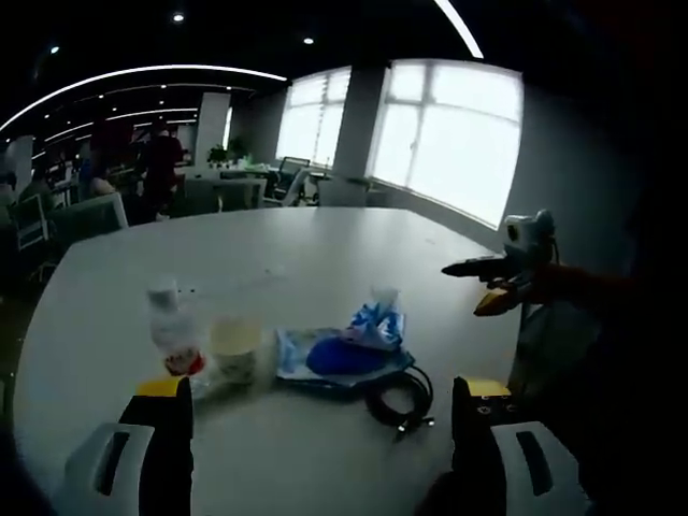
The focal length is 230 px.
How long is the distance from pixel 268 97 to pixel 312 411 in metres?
5.912

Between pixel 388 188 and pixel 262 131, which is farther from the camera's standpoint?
pixel 262 131

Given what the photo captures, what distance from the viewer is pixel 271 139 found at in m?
4.218

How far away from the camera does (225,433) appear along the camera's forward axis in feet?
0.669

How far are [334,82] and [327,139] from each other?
1.090 metres

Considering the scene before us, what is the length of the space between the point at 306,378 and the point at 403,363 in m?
0.151

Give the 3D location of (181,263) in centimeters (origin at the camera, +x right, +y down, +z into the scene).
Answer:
(-41.3, -1.8, 49.9)

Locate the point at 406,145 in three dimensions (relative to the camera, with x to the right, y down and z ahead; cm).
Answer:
(84.6, -153.4, 240.5)

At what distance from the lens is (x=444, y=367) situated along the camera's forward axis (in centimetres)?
34.8

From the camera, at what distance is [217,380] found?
0.886 feet

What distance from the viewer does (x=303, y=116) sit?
3.509m

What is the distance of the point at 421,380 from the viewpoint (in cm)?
32.2

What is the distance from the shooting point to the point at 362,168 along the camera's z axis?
289.2cm

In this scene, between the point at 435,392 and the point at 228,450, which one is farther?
the point at 435,392

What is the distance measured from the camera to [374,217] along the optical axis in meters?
1.047

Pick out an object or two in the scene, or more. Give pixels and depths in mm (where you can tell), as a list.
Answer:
- coiled black cable (400, 392)
- paper cup (232, 349): 241 mm
- blue wipes packet (337, 357): 330 mm
- small water bottle (168, 323)
- tissue pack (376, 320)
- white round table (269, 242): 667 mm

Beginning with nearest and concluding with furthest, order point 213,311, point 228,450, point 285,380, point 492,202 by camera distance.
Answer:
1. point 228,450
2. point 285,380
3. point 213,311
4. point 492,202

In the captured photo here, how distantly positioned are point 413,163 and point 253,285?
2573 mm
